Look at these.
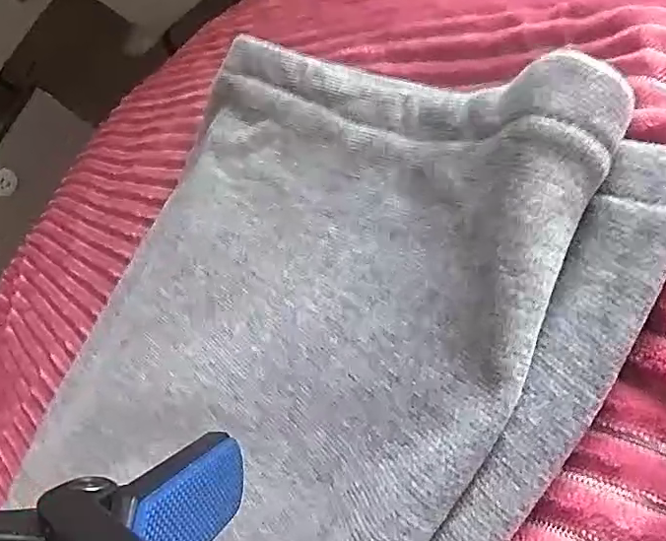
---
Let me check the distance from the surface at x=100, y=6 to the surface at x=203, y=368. Approx. 1452mm.
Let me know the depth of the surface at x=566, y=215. Approx. 154mm.
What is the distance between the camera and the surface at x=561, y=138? Approx. 156mm.
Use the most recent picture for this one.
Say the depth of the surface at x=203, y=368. Approx. 244mm.
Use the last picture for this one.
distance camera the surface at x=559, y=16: Approx. 236mm.
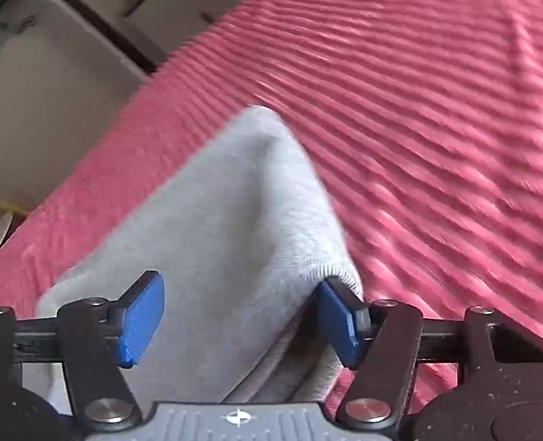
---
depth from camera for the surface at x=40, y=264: Approx. 580mm.
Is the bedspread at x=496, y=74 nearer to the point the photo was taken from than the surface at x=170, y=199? Yes.
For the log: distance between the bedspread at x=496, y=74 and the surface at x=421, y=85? Approx. 62mm.
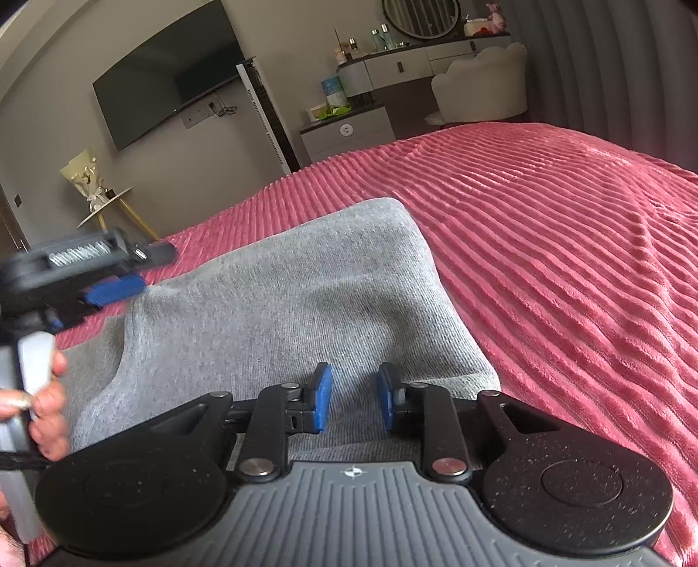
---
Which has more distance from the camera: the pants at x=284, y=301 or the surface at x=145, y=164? The surface at x=145, y=164.
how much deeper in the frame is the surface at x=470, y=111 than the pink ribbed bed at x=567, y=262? Approx. 973mm.
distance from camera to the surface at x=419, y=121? Approx. 1400mm.
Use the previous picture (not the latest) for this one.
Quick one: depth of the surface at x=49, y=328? Approx. 86mm.
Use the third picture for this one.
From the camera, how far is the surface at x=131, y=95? Approx. 1306mm.
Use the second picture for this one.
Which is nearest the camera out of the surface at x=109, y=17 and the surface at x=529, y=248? The surface at x=529, y=248.
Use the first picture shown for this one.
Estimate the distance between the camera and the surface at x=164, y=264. Approx. 293mm.
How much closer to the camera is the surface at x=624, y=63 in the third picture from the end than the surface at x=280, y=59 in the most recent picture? 1191mm.
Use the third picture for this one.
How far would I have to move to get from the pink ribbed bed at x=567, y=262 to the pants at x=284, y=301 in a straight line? Approx. 188mm.
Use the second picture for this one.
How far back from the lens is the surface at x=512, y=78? Approx. 249mm.
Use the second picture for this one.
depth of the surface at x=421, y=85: Approx. 306mm.
